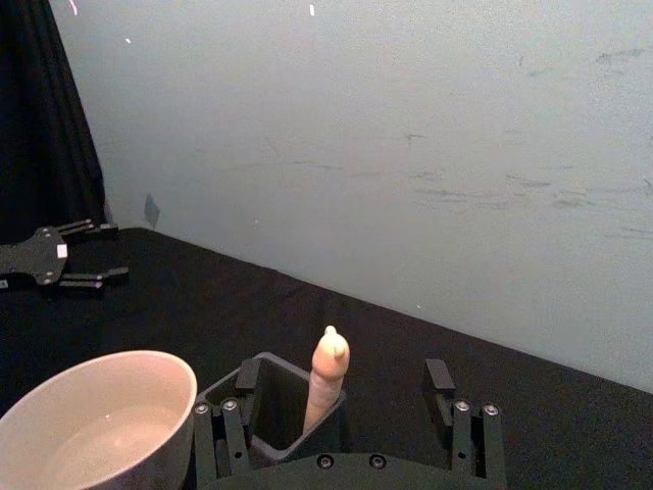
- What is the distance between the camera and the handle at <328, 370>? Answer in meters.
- About 0.185 meters
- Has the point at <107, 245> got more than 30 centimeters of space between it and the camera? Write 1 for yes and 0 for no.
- 1
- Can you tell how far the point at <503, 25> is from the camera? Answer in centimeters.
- About 34.8 centimeters
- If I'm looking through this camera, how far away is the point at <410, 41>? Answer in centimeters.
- About 40.2 centimeters
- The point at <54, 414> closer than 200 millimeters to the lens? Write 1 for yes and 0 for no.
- 0
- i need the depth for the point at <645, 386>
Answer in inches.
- About 14.6 inches
